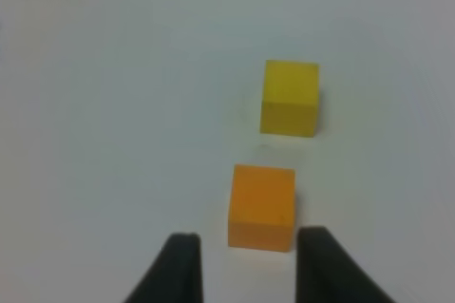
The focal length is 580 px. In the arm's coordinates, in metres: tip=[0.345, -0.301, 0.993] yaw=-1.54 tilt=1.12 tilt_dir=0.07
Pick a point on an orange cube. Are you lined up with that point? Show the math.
Orange cube: at (261, 206)
Going straight down, the gripper lands: below the picture
Error right in the picture: about 0.014 m
Error up in the picture: about 0.139 m
Picture right, in the arm's axes = (cos(yaw), sin(yaw)) = (cos(-1.54), sin(-1.54)) = (0.031, -1.000)
Picture up, in the arm's axes = (-sin(yaw), cos(yaw)) = (1.000, 0.031)
Move = error right * picture right + error up * picture up = 0.014 * (0.031, -1.000) + 0.139 * (1.000, 0.031) = (0.139, -0.010) m
New position = tip + move = (0.345, -0.301) + (0.139, -0.010) = (0.484, -0.311) m
Distance to move = sqrt(0.139^2 + (-0.010)^2) = 0.139 m
Lined up (within 0.02 m)? 0.139 >= 0.02, so no
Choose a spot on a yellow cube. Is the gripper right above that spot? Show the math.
Yellow cube: at (291, 98)
Going straight down, the gripper lands: below the picture
Error right in the picture: about 0.041 m
Error up in the picture: about 0.223 m
Picture right, in the arm's axes = (cos(yaw), sin(yaw)) = (cos(-1.54), sin(-1.54)) = (0.031, -1.000)
Picture up, in the arm's axes = (-sin(yaw), cos(yaw)) = (1.000, 0.031)
Move = error right * picture right + error up * picture up = 0.041 * (0.031, -1.000) + 0.223 * (1.000, 0.031) = (0.224, -0.034) m
New position = tip + move = (0.345, -0.301) + (0.224, -0.034) = (0.569, -0.335) m
Distance to move = sqrt(0.224^2 + (-0.034)^2) = 0.227 m
Lined up (within 0.02 m)? 0.227 >= 0.02, so no
